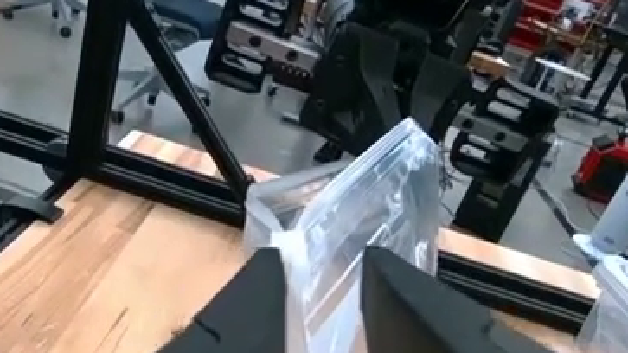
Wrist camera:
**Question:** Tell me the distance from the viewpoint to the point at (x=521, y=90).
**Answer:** I'd say 0.310 m.

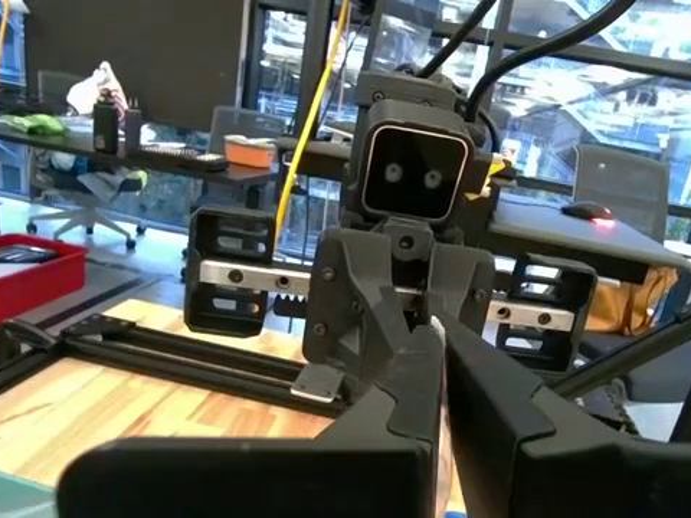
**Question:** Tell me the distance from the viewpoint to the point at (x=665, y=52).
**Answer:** I'd say 2.666 m.

